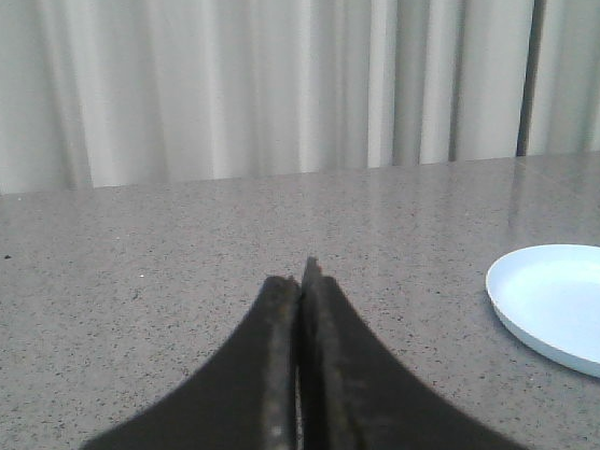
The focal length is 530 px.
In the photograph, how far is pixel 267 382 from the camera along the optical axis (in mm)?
76

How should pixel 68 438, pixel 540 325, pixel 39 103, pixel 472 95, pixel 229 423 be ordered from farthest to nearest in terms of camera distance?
pixel 472 95
pixel 39 103
pixel 540 325
pixel 68 438
pixel 229 423

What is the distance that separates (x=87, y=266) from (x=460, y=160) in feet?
1.869

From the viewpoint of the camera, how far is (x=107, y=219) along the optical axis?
669 millimetres

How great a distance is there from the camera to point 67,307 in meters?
0.486

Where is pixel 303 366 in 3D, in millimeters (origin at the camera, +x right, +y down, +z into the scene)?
(1, 29, 109)

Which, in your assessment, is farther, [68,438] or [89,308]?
[89,308]

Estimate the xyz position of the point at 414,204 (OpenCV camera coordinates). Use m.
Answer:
(0.147, -0.027, 0.677)

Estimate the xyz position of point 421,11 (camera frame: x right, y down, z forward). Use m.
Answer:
(0.177, -0.310, 0.753)

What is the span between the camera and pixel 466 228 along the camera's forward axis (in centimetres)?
60.6

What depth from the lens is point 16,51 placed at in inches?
27.39

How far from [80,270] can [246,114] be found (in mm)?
338

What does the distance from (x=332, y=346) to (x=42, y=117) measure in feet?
2.519

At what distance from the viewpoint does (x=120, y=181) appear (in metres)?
0.772

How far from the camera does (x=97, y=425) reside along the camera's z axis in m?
0.356

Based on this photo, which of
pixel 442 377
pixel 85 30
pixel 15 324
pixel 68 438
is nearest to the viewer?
pixel 68 438

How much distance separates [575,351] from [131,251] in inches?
17.07

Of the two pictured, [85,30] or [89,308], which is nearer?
[89,308]

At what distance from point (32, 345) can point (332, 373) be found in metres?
0.426

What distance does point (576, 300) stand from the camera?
1.514ft

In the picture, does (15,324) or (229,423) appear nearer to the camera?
(229,423)

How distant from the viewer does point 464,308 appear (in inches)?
18.16

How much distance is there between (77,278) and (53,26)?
374 millimetres
